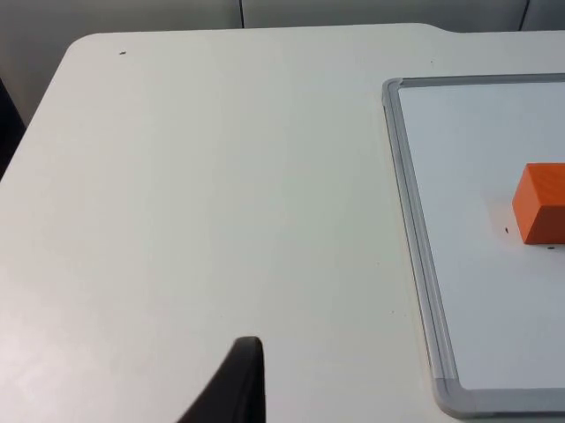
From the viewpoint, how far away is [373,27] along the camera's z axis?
2.419 ft

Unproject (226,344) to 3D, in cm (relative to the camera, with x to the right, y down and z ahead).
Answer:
(-4.6, 9.6, 42.4)

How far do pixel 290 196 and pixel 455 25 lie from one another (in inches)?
17.04

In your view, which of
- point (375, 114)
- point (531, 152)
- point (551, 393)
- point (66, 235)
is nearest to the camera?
point (551, 393)

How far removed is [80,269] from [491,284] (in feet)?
1.149

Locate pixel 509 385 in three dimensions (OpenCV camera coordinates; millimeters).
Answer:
(162, 119, 394)

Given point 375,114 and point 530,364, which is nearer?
point 530,364

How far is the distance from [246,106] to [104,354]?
1.084ft

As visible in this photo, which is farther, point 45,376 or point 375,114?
point 375,114

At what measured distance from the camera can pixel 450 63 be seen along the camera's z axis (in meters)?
0.673

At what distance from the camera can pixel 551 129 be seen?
1.879ft

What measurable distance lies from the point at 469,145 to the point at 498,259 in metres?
0.147

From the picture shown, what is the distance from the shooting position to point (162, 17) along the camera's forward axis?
2.608 ft

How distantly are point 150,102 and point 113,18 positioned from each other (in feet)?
0.782

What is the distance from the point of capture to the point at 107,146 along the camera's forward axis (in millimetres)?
588

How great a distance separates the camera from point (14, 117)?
91.5 centimetres

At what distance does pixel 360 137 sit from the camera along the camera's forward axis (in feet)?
1.917

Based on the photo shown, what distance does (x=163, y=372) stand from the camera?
41.0 cm

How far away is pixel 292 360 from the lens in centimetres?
41.4

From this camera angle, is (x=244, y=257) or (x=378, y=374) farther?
(x=244, y=257)

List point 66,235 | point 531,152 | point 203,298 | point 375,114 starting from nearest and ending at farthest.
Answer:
point 203,298, point 66,235, point 531,152, point 375,114

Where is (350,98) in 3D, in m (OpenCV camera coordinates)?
(0.075, -0.144, 0.632)

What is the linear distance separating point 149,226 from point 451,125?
33.3 centimetres
